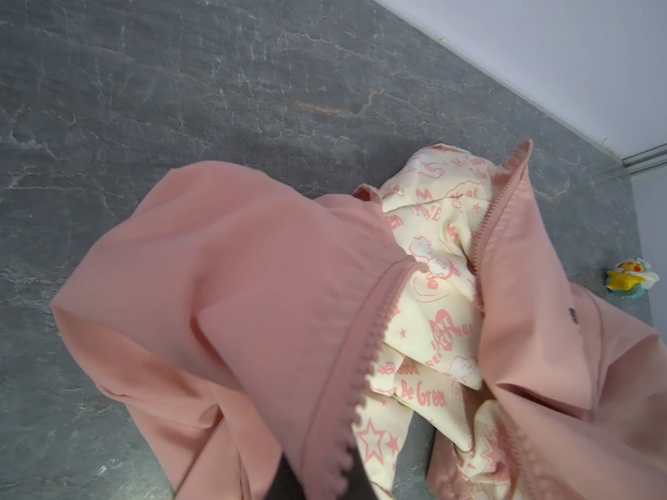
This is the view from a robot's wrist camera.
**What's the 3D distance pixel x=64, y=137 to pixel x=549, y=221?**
59.7 centimetres

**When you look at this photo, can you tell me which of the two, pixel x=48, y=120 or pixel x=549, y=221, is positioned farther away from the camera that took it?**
Pixel x=549, y=221

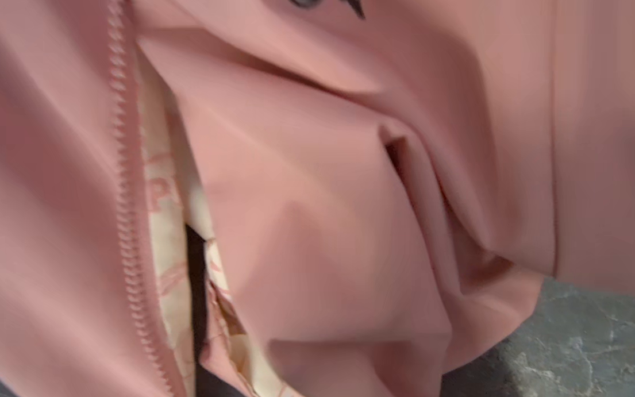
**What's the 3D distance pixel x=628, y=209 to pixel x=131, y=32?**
16.6 centimetres

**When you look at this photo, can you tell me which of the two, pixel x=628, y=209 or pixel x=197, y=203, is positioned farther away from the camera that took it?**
Pixel x=197, y=203

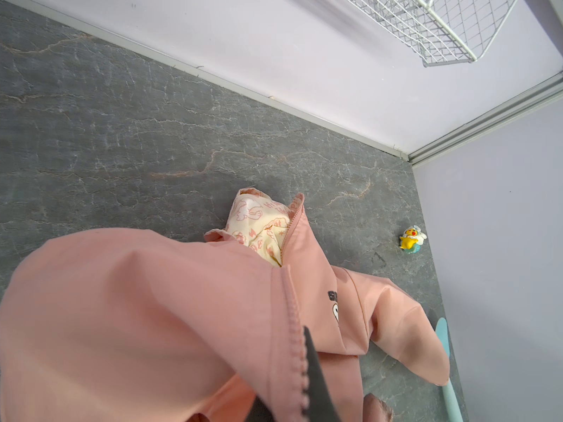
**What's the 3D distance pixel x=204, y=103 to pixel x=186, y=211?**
19.0 centimetres

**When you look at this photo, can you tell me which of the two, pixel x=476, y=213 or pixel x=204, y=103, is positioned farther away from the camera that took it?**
Pixel x=476, y=213

